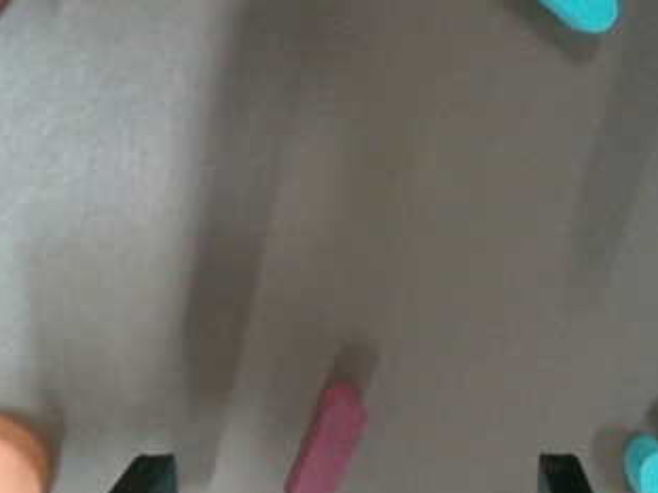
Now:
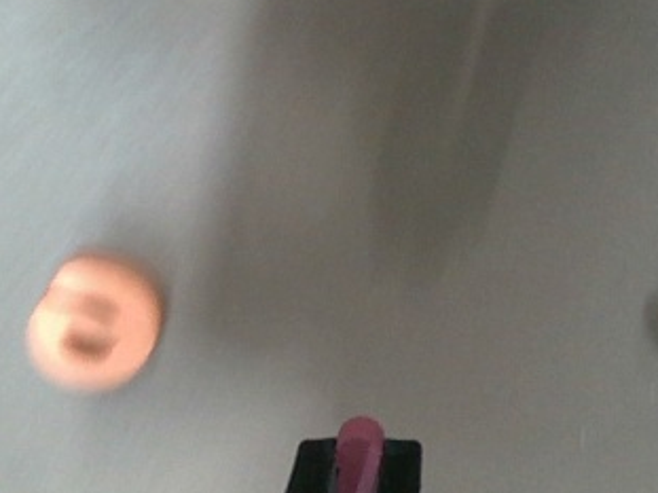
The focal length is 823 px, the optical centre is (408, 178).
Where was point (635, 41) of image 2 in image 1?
[574, 159]
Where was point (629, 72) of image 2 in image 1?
[568, 193]
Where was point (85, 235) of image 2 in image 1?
out of view
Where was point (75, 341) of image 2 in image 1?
out of view
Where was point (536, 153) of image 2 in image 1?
[467, 283]
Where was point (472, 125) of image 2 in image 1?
[395, 255]
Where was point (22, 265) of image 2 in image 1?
out of view
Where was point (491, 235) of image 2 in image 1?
[420, 373]
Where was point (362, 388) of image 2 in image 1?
out of view
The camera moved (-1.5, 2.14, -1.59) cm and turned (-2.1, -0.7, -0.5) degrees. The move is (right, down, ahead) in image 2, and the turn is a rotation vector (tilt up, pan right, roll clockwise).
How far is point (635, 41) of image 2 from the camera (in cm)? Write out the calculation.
Same point in image 1: (574, 159)
Lens distortion: small
Without the rotation = (574, 159) rotated by (2.1, 0.7, 0.5) degrees = (585, 130)
Shift in y = 130 - 41 = 89 px
Pixels from centre = 130 - 178 = -48 px
Depth = (focal length * move down - pixels from centre * move ahead) / shift = (823 * 2.14 - (-48) * (-1.59)) / 89 = (1761.22 - 76.32) / 89 = 1684.9 / 89 = 18.9 cm
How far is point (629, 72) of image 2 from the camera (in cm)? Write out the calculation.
Same point in image 1: (568, 193)
Lens distortion: small
Without the rotation = (568, 193) rotated by (2.1, 0.7, 0.5) degrees = (578, 164)
Shift in y = 164 - 72 = 92 px
Pixels from centre = 164 - 178 = -14 px
Depth = (focal length * move down - pixels from centre * move ahead) / shift = (823 * 2.14 - (-14) * (-1.59)) / 92 = (1761.22 - 22.26) / 92 = 1738.96 / 92 = 18.9 cm
